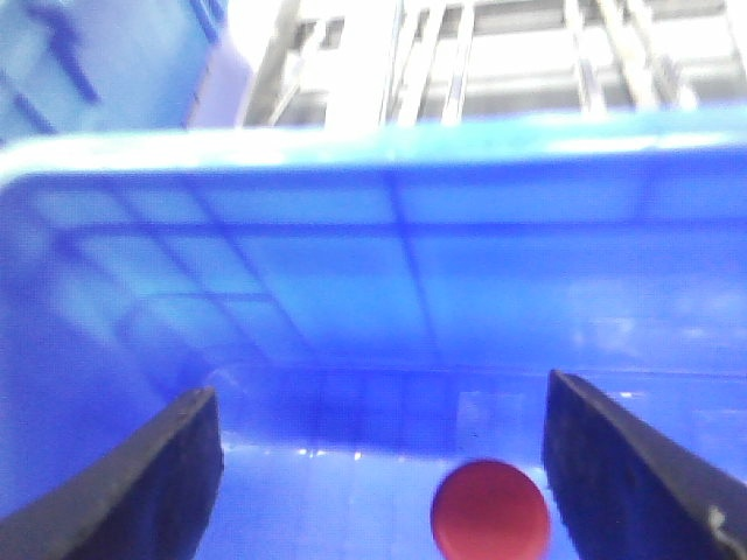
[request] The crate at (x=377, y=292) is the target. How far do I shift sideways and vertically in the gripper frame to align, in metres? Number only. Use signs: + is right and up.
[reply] [-0.001, -0.020]
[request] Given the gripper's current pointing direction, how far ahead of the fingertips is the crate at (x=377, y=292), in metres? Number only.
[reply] 0.115
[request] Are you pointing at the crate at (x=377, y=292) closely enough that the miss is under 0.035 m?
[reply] yes
